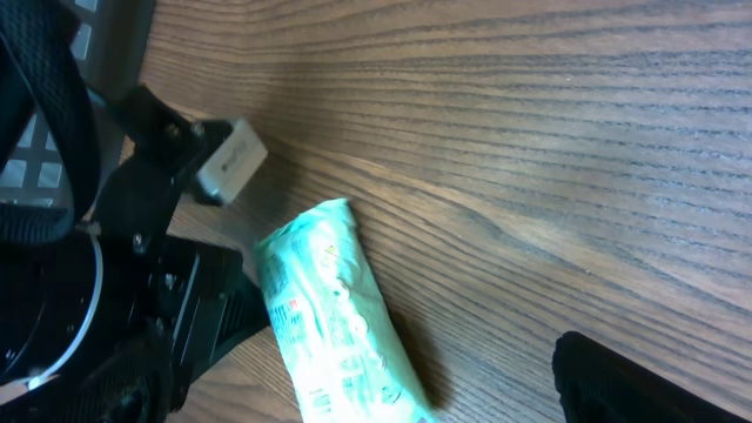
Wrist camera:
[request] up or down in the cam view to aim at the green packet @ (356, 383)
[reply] down
